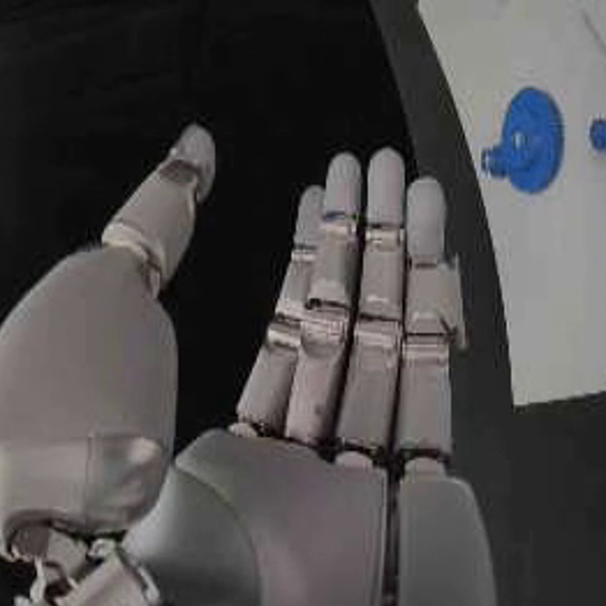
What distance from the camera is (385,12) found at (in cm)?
40.3

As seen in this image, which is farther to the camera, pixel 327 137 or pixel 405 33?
pixel 327 137

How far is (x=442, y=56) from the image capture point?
279 mm

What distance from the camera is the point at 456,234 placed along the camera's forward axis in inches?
12.60

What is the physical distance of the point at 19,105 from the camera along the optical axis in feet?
2.227

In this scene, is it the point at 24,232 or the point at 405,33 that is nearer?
the point at 405,33

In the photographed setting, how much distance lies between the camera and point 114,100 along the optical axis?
27.25 inches

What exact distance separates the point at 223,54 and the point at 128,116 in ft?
0.982

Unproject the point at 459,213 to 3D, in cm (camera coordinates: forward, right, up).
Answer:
(31.0, 16.6, 6.8)

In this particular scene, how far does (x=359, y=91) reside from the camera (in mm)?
729

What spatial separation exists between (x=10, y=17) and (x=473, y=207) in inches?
70.18

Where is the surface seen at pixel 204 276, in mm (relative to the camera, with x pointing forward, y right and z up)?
(647, -209, 45)

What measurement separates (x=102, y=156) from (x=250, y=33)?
49.9 centimetres

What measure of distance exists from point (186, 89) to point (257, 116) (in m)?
0.214

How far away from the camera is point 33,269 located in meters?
0.617

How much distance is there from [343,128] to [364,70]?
6.53 inches

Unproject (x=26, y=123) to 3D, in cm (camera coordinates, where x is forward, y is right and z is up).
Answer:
(67.1, -87.8, 45.8)

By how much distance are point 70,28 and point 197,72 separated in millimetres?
606

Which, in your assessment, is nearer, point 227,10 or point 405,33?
point 405,33

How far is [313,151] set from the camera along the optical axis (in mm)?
700

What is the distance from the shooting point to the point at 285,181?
688 millimetres
